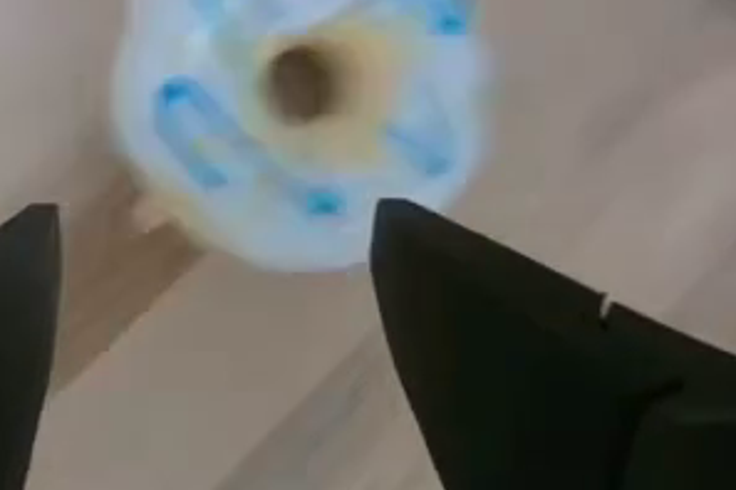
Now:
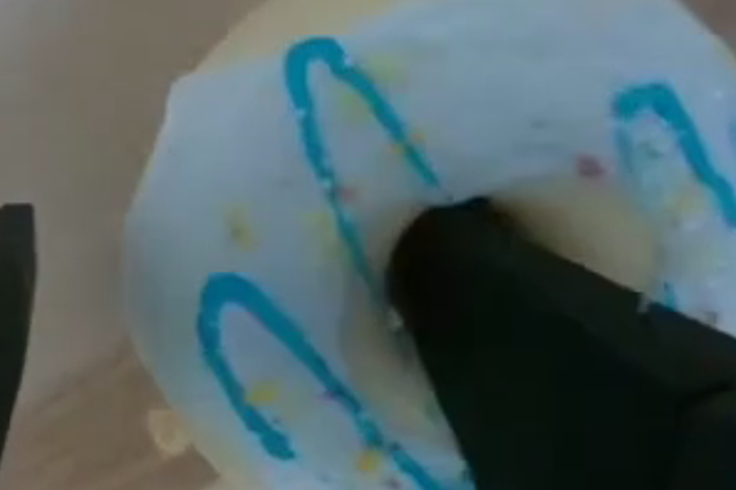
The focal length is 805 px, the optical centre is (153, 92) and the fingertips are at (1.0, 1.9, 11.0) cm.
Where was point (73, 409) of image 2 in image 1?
[87, 233]
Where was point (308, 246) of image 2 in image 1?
[217, 58]
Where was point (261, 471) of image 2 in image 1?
[207, 199]
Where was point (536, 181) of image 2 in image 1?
[335, 13]
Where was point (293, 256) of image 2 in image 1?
[210, 64]
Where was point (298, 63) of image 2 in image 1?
out of view
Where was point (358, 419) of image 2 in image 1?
[261, 155]
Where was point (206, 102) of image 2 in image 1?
out of view
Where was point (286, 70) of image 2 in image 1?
out of view
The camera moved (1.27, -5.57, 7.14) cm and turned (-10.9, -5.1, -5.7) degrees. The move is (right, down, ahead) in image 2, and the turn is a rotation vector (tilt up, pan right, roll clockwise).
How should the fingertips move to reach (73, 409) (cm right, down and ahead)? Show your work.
Match in image 1: (87, 233)
Lens distortion: small
Corrected for the turn = (87, 233) rotated by (10.9, 5.1, 5.7) degrees = (153, 75)
Disparity in y = 75 - 409 = -334 px
Pixels from centre = 75 - 92 = -17 px
Depth = (focal length · move down - pixels from centre · move ahead) / disparity = (805 · (-5.57) - (-17) · 7.14) / (-334) = (-4483.85 - (-121.38)) / (-334) = -4362.47 / (-334) = 13.1 cm
Right of the camera = (x - centre x) · depth / focal length = (73 - 153) · 13.1 / 805 = -1.3 cm
Down from the camera = (y - centre y) · depth / focal length = (409 - 92) · 13.1 / 805 = 5.2 cm
From the fingertips = (right, down, depth) - fingertips = (-1.3, 5.2, 13.1) - (1.0, 1.9, 11.0) = (-2.3, 3.3, 2.1) cm
If I closed now, would that point be between the fingertips? no
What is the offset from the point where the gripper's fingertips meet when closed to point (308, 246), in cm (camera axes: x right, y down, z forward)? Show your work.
Match in image 1: (217, 58)
Lens distortion: small
Corrected for the turn = (217, 58) rotated by (10.9, 5.1, 5.7) degrees = (304, -89)
Disparity in y = -89 - 246 = -335 px
Pixels from centre = -89 - 92 = -181 px
Depth = (focal length · move down - pixels from centre · move ahead) / disparity = (805 · (-5.57) - (-181) · 7.14) / (-335) = (-4483.85 - (-1292.34)) / (-335) = -3191.51 / (-335) = 9.5 cm
Right of the camera = (x - centre x) · depth / focal length = (308 - 153) · 9.5 / 805 = 1.8 cm
Down from the camera = (y - centre y) · depth / focal length = (246 - 92) · 9.5 / 805 = 1.8 cm
From the fingertips = (right, down, depth) - fingertips = (1.8, 1.8, 9.5) - (1.0, 1.9, 11.0) = (0.8, -0.1, -1.5) cm
If I closed now, would that point be between the fingertips? yes
